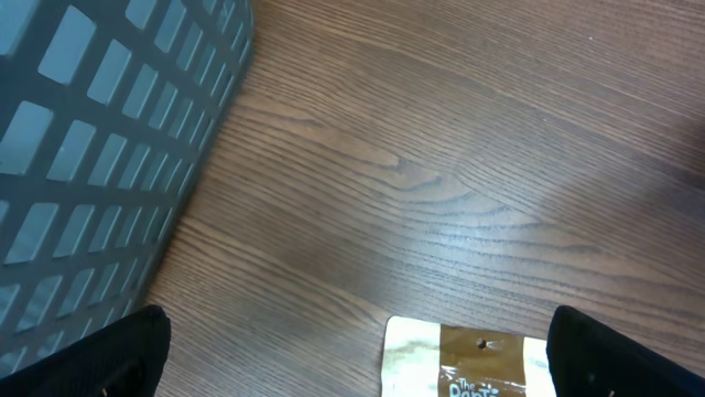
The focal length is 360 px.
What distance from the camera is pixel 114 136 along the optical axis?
18.2 cm

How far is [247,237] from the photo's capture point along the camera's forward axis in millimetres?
306

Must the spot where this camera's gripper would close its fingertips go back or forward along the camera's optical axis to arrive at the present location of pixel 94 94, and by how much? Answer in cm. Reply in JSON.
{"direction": "forward", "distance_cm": 6.2}

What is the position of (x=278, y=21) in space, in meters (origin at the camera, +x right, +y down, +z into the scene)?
(-0.069, -0.160, 0.322)

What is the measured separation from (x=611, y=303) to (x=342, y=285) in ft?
0.74

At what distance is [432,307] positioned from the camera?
0.30 meters

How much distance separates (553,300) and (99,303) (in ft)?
1.11

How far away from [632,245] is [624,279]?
30 millimetres

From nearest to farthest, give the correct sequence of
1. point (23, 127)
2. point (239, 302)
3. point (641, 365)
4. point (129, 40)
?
point (641, 365) → point (23, 127) → point (129, 40) → point (239, 302)

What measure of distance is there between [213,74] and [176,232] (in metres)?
0.14

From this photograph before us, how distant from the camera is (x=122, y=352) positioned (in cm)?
7.1

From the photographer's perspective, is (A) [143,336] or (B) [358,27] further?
(B) [358,27]

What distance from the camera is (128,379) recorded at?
7.5cm

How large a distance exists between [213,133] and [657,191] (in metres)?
0.38

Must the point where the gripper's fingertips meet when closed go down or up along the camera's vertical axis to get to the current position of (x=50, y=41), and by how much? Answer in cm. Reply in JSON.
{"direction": "up", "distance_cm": 9.1}

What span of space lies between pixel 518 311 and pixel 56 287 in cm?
31.6

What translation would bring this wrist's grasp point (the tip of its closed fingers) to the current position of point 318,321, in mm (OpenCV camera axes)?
(-28, 69, 204)

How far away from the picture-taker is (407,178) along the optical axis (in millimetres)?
308

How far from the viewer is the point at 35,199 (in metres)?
0.15

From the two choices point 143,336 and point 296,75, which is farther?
point 296,75

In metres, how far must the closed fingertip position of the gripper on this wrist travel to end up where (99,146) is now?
0.16

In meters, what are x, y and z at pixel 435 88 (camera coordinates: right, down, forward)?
(0.072, -0.097, 0.314)

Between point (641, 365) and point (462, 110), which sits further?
point (462, 110)

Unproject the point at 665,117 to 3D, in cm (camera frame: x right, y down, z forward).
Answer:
(27.1, -7.1, 30.8)

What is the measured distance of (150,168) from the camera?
8.91 inches

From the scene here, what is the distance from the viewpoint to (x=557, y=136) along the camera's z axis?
308mm

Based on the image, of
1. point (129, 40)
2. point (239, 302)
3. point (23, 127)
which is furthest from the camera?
point (239, 302)
